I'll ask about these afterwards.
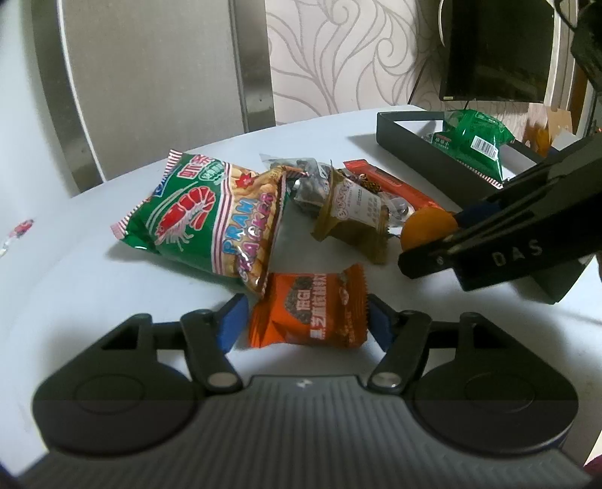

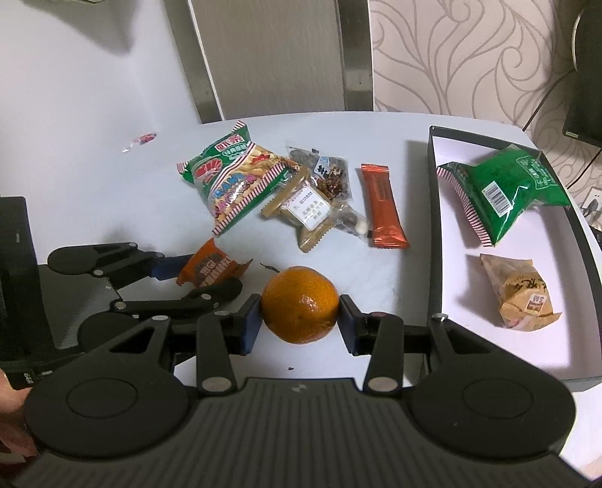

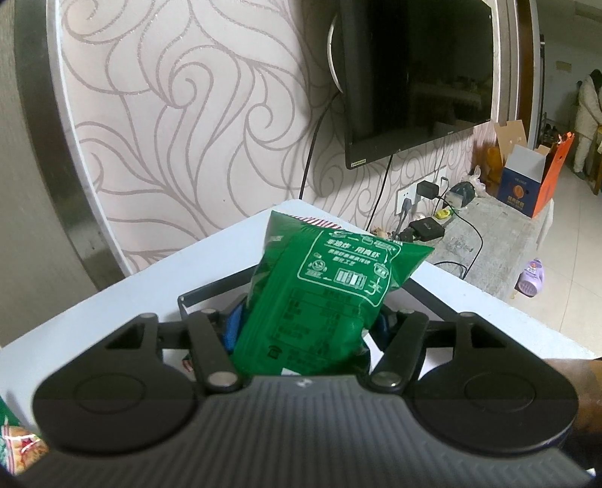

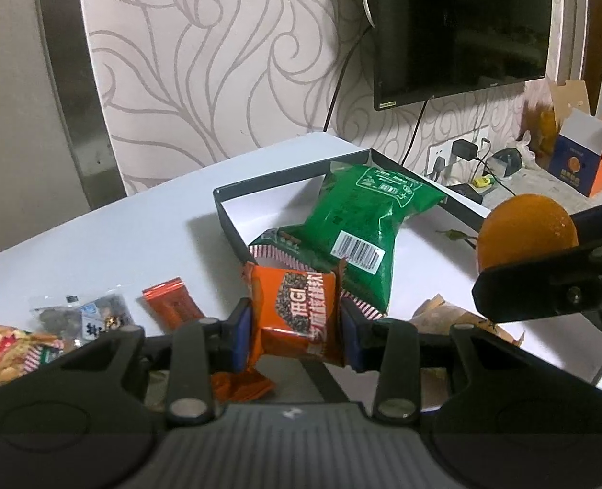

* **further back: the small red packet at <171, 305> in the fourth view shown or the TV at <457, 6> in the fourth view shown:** The TV
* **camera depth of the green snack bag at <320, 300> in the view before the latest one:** 10.7 centimeters
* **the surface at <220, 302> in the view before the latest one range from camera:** 22.8 centimeters
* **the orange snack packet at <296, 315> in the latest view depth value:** 13.9 centimeters
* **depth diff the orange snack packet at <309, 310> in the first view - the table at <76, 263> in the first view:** -6.3 centimeters
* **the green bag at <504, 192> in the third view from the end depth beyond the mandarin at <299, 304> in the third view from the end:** 8.0 centimeters
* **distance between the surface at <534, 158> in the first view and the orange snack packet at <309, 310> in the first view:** 35.3 centimeters
